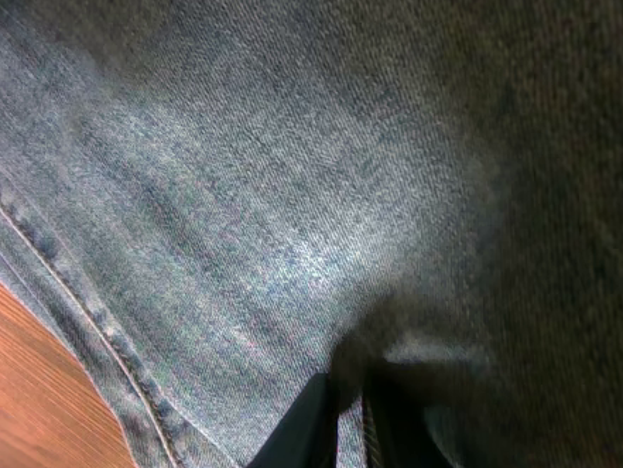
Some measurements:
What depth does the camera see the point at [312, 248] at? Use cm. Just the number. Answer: 10.2
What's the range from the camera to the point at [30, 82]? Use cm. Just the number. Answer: 14.1
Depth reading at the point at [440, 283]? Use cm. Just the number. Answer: 8.7
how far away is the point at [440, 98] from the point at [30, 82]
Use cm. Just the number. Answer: 12.5
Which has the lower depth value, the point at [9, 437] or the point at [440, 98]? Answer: point at [440, 98]
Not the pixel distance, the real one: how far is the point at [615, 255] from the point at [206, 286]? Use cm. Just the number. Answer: 9.7
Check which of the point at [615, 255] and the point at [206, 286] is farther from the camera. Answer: point at [206, 286]
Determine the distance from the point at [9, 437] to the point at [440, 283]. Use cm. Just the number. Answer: 30.4
